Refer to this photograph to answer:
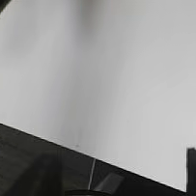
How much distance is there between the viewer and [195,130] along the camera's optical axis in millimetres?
358

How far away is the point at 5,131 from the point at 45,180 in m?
1.409

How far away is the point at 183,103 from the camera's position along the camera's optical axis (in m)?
0.360

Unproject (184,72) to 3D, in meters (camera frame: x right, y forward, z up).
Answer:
(0.066, 0.357, 0.019)

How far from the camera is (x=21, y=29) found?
429mm

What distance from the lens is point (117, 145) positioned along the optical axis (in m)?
0.393

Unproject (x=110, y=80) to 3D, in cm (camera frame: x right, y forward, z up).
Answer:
(1.0, 39.0, 1.4)

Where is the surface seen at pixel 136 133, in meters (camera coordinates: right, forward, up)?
(0.031, 0.383, -0.029)

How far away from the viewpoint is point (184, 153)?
0.364 meters

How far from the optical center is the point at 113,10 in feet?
1.253

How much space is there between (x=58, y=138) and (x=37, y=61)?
0.233ft

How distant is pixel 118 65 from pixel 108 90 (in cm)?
2.3

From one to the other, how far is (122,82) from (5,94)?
0.400 ft

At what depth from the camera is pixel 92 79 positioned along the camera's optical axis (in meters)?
0.399

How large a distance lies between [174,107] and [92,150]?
8.5cm

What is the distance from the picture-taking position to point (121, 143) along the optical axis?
39.1 centimetres

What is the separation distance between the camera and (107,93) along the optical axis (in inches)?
15.46

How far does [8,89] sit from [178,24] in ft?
0.576
